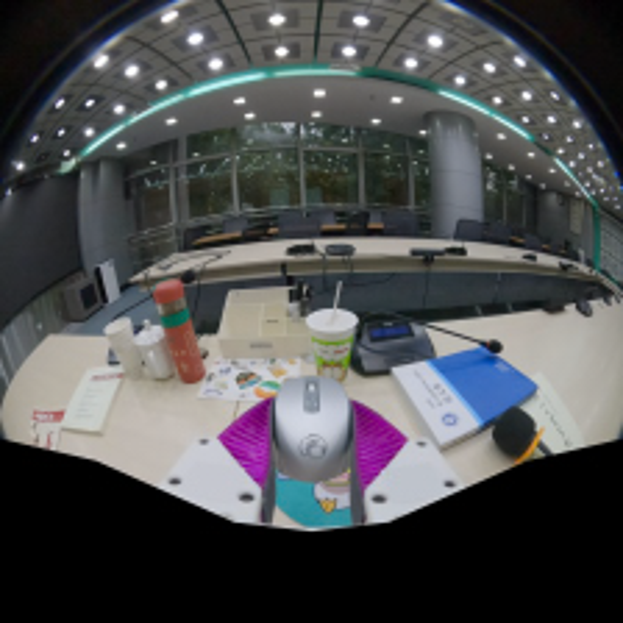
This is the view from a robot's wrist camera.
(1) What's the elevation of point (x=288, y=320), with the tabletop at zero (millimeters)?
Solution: roughly 70 mm
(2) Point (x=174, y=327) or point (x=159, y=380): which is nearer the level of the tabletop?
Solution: point (x=159, y=380)
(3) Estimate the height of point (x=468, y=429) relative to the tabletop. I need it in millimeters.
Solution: roughly 28 mm
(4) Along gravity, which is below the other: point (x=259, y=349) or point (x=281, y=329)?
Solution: point (x=259, y=349)
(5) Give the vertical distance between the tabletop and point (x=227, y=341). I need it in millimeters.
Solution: roughly 48 mm
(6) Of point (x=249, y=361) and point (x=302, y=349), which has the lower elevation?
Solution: point (x=249, y=361)
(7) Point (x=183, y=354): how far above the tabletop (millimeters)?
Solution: roughly 79 mm
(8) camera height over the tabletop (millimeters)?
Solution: roughly 335 mm
